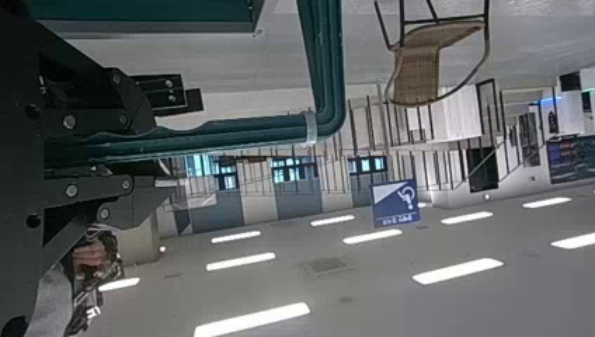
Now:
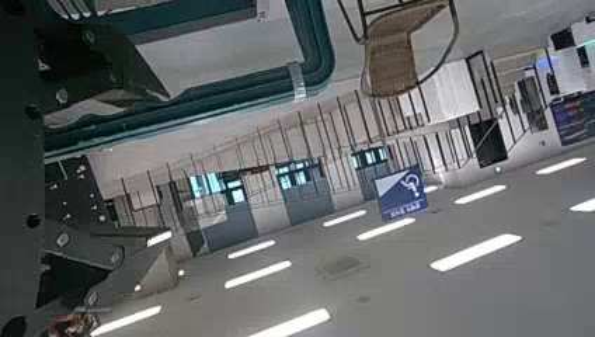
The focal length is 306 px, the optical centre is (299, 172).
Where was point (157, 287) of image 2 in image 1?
[139, 259]
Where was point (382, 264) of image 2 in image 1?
[365, 269]
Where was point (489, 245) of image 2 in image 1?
[471, 266]
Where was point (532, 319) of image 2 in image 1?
out of view
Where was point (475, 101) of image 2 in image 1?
[478, 127]
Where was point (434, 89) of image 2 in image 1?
[442, 108]
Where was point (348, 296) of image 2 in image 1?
[330, 295]
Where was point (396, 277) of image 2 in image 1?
[378, 283]
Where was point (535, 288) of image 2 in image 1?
[510, 312]
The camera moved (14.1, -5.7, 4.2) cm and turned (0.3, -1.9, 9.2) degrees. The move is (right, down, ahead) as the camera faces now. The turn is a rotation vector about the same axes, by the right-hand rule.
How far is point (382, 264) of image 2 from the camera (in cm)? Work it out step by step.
In image 1: (365, 269)
Lens distortion: small
Without the rotation = (365, 269) rotated by (-0.3, 1.9, -9.2) degrees = (391, 259)
Disparity in x = 391 - 382 = 9 px, too small to triangulate
Depth: about 420.3 cm
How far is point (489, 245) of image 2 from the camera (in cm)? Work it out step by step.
In image 1: (471, 266)
Lens distortion: small
Without the rotation = (471, 266) rotated by (-0.3, 1.9, -9.2) degrees = (498, 240)
Disparity in x = 498 - 489 = 9 px, too small to triangulate
Depth: about 375.6 cm
